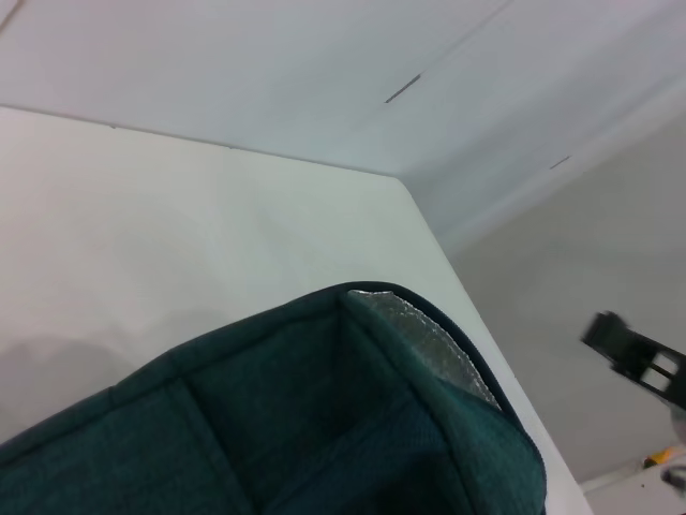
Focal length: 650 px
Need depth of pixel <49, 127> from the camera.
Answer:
Approximately 16.5 in.
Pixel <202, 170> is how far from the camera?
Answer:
Close to 20.8 in.
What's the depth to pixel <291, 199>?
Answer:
Pixel <291, 199> sits about 24.4 in away.
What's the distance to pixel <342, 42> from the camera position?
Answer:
That's 19.7 in.
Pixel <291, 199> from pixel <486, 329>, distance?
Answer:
Approximately 14.3 in.
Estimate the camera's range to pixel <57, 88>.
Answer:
It's about 15.9 in away.
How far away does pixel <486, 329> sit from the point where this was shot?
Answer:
33.5 in from the camera.
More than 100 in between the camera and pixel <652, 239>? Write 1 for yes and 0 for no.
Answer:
0
